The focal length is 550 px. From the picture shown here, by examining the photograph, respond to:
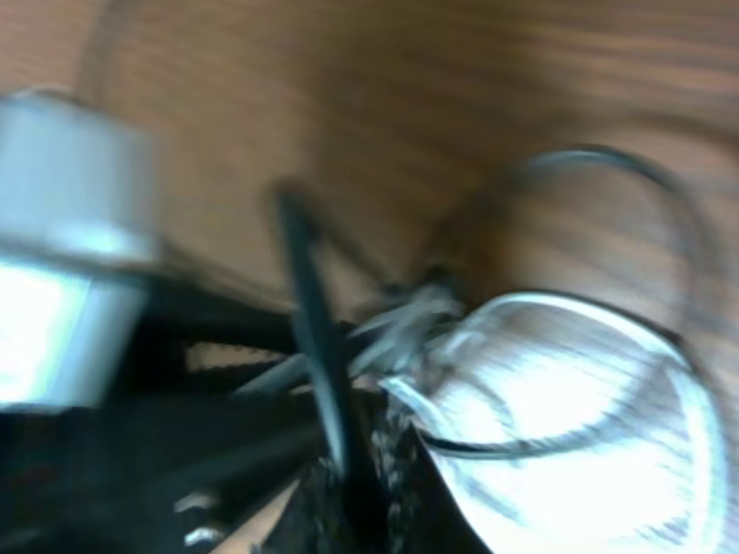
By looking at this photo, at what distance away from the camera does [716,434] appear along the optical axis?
6.32 inches

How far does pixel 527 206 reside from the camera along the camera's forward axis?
0.189 m

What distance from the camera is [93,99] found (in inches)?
14.85

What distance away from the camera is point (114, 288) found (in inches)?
3.82

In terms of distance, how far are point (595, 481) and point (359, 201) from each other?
14.0 cm

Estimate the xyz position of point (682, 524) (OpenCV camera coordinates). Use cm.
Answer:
(9.8, 7.7, 16.9)

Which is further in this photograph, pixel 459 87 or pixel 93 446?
pixel 459 87

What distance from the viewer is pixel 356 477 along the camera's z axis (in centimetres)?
7.2

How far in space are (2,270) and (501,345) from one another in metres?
0.161

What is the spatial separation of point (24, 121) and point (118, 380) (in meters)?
0.061

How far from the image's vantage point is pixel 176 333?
0.150m

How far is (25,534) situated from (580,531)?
0.169m

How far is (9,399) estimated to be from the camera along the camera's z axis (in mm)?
109

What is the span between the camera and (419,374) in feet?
0.741

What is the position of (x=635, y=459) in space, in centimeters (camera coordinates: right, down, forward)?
(8.6, 5.9, 17.6)

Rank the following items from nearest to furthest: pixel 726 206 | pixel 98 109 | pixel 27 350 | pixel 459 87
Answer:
1. pixel 27 350
2. pixel 726 206
3. pixel 459 87
4. pixel 98 109

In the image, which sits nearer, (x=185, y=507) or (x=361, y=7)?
(x=185, y=507)

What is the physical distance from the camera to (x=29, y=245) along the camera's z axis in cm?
8.3

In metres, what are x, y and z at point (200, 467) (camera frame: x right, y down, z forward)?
(-0.038, 0.043, 0.121)

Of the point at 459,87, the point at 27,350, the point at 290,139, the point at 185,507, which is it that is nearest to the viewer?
the point at 27,350

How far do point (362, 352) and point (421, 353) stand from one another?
0.044m

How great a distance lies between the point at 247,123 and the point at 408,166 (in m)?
0.103
